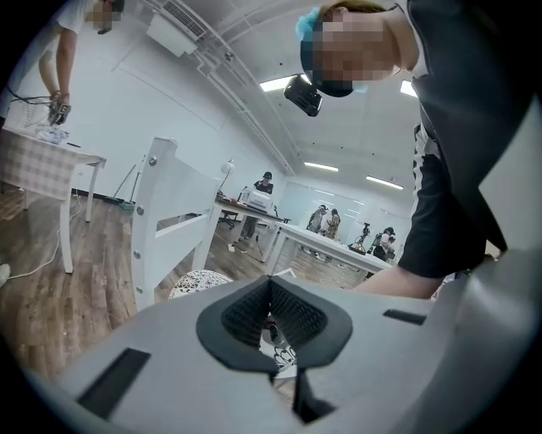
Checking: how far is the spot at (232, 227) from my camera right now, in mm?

Maybe 3286 mm.

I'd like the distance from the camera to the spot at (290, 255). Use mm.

1334 mm, roughly.

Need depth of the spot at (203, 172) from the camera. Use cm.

Maybe 275.1 cm.

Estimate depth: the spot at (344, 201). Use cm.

It's roughly 455.1 cm from the lens.

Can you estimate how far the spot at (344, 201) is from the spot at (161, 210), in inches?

Close to 212.4 in.

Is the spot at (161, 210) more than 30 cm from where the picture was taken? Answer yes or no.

no

